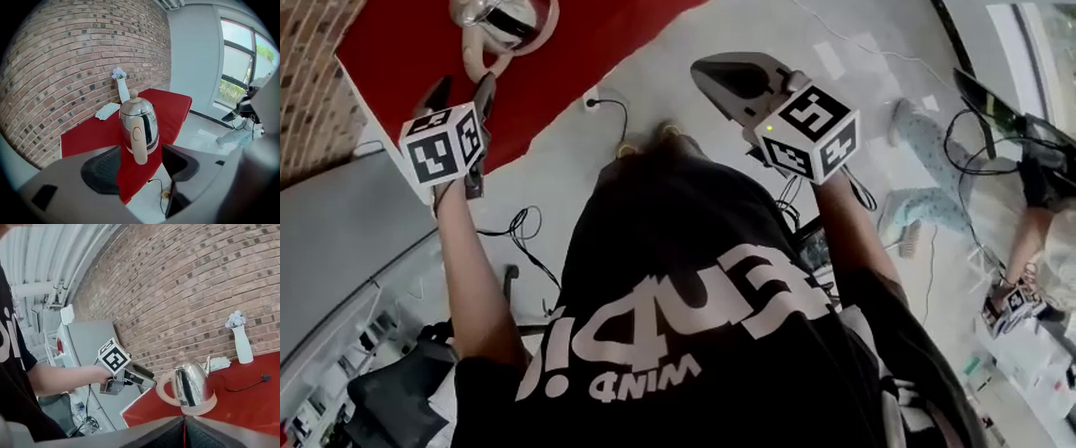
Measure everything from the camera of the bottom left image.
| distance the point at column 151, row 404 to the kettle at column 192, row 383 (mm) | 326 |
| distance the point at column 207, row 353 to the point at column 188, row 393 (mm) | 554 |
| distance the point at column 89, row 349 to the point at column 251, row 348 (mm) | 1399 |
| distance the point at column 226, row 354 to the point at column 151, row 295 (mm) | 816 |
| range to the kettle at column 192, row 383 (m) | 0.36 |
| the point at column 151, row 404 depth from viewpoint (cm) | 58 |
